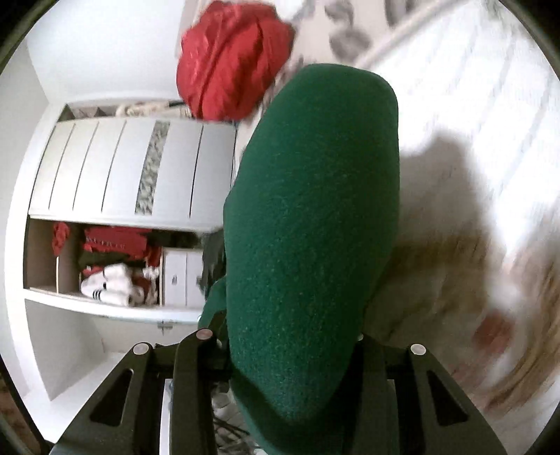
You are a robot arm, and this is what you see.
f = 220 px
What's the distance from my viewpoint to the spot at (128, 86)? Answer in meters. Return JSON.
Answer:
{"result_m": 1.179}
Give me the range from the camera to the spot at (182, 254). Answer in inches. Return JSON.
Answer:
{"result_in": 63.8}
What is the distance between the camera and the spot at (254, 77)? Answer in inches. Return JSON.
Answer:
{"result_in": 27.3}
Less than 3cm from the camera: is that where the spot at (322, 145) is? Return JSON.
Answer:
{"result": false}
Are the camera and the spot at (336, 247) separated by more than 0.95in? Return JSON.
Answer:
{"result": true}
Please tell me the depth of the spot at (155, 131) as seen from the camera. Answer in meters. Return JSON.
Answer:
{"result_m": 1.494}
